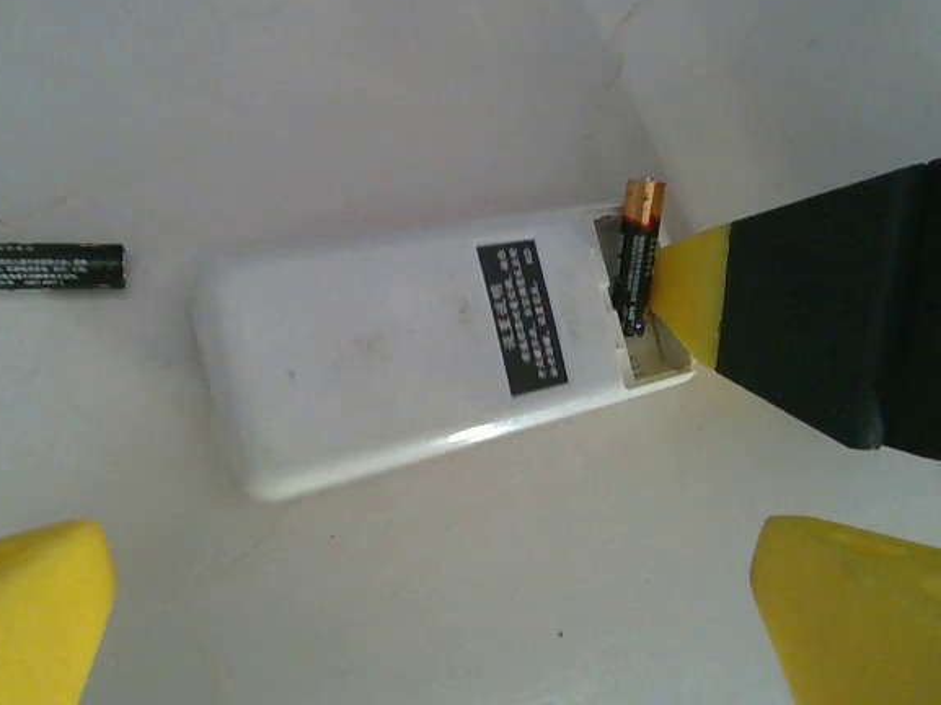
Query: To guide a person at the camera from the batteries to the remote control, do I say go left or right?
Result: right
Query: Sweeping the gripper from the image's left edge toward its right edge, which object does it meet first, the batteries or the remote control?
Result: the batteries
